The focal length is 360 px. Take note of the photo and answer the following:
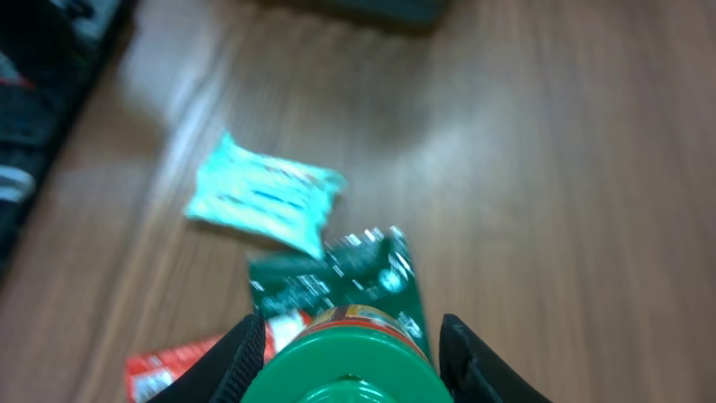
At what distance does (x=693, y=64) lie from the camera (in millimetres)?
457

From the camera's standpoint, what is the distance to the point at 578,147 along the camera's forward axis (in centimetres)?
39.6

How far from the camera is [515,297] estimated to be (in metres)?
0.329

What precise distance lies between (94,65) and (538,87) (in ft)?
1.600

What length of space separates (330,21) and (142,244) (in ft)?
1.052

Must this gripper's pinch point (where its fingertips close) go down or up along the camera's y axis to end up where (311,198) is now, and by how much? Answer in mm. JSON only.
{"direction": "up", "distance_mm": 37}

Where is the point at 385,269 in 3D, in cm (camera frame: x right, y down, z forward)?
(2.7, 5.9, 31.4)

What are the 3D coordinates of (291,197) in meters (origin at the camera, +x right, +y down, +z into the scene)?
(-0.054, -0.003, 0.311)

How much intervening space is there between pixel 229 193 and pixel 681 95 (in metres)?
0.533

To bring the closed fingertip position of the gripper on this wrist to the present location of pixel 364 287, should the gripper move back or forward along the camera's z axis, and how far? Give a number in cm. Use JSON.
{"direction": "forward", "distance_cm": 21.2}

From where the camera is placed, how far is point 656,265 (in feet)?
1.151

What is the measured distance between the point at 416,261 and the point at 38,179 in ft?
1.156

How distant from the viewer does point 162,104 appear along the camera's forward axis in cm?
37.5

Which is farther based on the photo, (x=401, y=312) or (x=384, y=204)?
(x=384, y=204)

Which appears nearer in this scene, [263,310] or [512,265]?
[263,310]

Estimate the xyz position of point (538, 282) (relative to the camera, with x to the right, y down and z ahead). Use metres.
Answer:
(0.171, 0.076, 0.335)

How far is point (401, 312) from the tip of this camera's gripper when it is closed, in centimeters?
21.8

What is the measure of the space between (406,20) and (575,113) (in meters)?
0.226

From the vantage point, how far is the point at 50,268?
0.307 m

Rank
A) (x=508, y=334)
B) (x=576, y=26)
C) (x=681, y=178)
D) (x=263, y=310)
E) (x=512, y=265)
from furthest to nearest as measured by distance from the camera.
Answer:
(x=576, y=26) → (x=681, y=178) → (x=512, y=265) → (x=508, y=334) → (x=263, y=310)

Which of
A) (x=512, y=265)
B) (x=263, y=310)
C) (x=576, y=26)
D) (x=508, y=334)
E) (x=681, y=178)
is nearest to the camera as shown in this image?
(x=263, y=310)

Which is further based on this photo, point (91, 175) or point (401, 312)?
point (91, 175)

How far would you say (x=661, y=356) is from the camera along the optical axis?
0.319m

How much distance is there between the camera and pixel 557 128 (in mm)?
403

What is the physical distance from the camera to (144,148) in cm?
35.5

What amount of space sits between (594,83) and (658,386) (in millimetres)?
326

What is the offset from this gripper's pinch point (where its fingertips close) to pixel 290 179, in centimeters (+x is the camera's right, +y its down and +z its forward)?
(-5.5, -5.3, 21.8)
